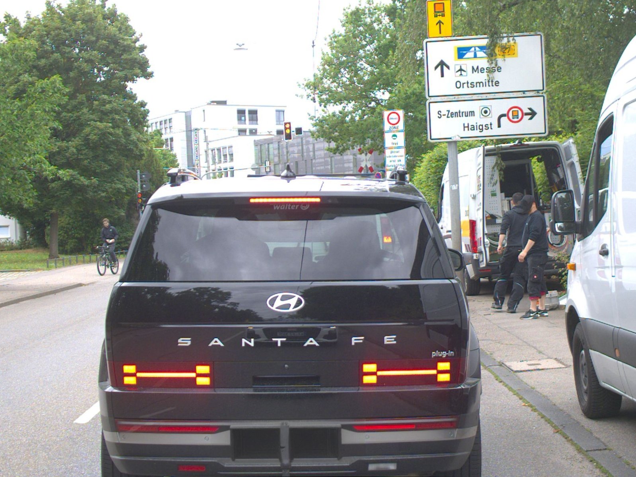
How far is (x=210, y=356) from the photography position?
19.2 feet

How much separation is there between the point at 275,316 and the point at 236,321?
19 cm

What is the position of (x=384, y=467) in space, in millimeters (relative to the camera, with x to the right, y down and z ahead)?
(296, 1003, 6000)

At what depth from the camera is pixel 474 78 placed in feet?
75.0

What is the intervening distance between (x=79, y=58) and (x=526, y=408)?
49.9m

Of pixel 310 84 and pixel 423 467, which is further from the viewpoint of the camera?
pixel 310 84

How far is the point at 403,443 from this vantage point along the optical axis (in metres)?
6.01

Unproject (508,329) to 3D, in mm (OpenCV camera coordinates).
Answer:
(2465, 1170, 17627)

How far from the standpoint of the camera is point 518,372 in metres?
13.2

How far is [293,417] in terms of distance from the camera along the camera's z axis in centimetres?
603

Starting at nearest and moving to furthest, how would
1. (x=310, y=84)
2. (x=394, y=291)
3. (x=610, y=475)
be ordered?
(x=394, y=291)
(x=610, y=475)
(x=310, y=84)

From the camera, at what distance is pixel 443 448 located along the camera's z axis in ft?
19.8

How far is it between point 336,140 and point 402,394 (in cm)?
5925

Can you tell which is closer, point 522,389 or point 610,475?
point 610,475

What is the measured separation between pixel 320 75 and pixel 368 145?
392 centimetres

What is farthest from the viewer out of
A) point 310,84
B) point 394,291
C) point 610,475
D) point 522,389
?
point 310,84

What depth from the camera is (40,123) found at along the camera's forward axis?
3569cm

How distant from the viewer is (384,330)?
6.03 metres

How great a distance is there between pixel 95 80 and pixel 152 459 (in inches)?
2181

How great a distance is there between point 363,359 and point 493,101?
678 inches

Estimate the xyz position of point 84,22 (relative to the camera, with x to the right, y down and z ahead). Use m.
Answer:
(-10.16, -9.31, 59.36)

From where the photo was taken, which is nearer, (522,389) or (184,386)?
(184,386)

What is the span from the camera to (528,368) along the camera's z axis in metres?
13.1
